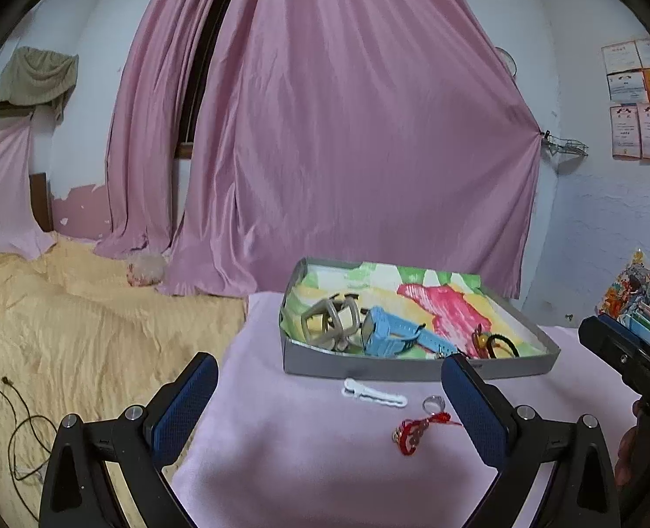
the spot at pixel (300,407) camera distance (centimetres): 19
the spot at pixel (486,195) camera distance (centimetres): 102
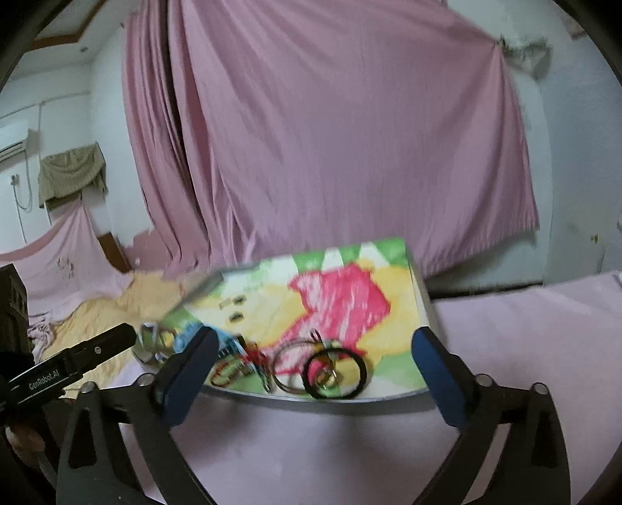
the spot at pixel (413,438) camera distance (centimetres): 13
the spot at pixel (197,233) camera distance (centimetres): 139
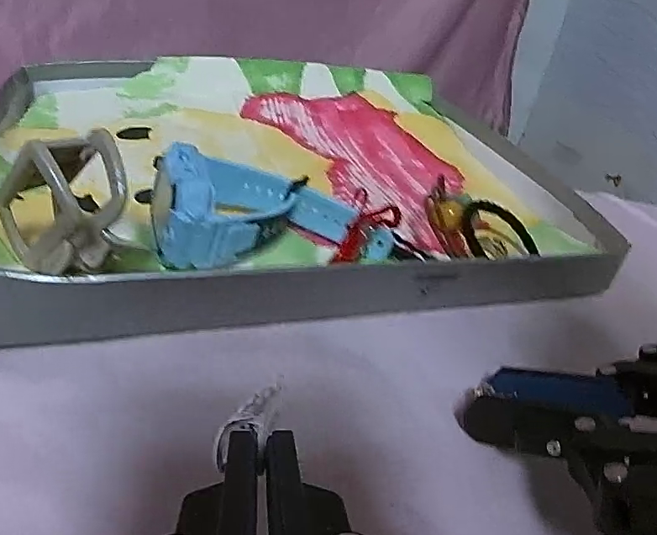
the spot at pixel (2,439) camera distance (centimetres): 13
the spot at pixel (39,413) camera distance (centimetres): 14
